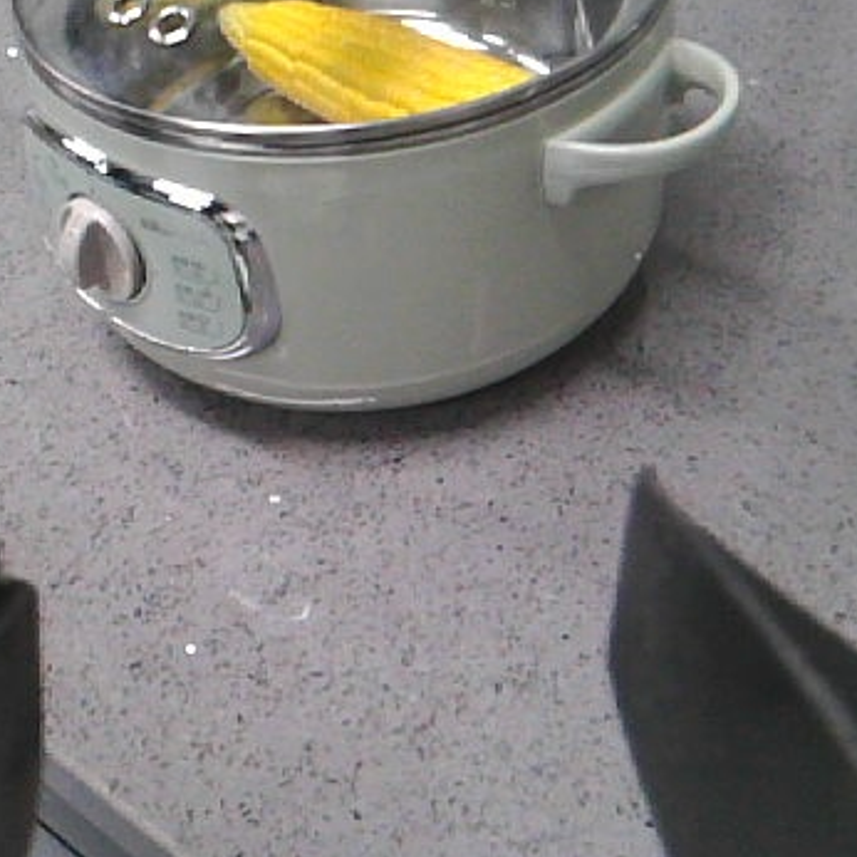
> Along the gripper's pointing direction, would the pot @ (293, 258) lie beyond a 0.45 m advance? (yes/no)
No
> To grab the corn @ (348, 65), do I steer left or right?
right
> Please estimate how far the corn @ (348, 65) lies ahead of the gripper tips along its pointing axis. In m, please.
0.377
